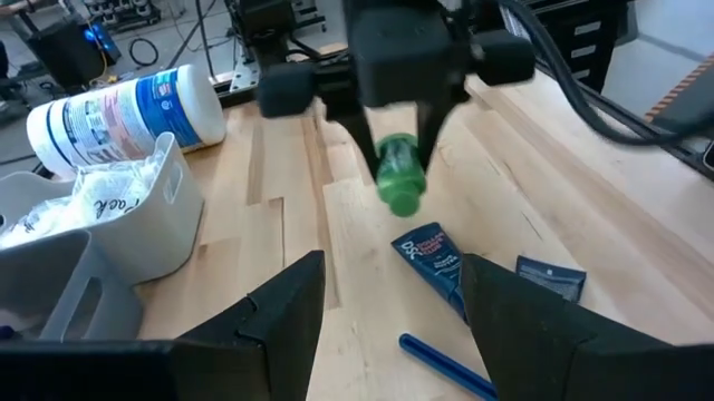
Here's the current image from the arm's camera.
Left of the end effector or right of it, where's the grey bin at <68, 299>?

left

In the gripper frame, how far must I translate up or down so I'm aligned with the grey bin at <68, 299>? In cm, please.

down: 7.9

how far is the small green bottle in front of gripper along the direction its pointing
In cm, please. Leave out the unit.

15.2

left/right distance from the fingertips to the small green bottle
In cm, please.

right: 1.8

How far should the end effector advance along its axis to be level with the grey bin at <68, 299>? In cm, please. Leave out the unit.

9.6

